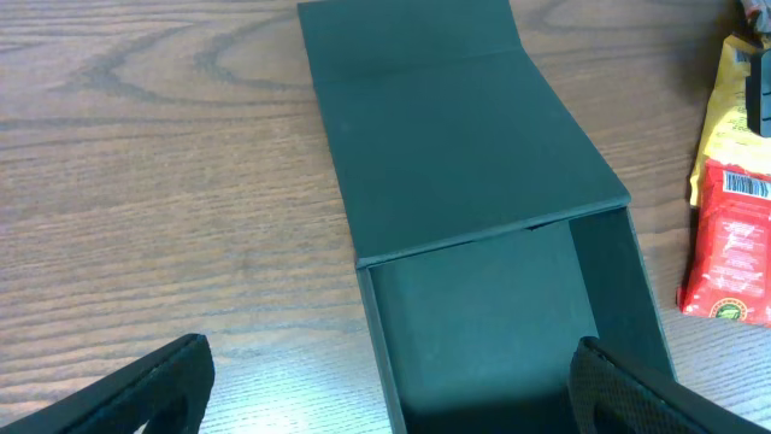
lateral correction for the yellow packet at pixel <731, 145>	right
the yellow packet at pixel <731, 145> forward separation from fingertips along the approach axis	27.5 cm
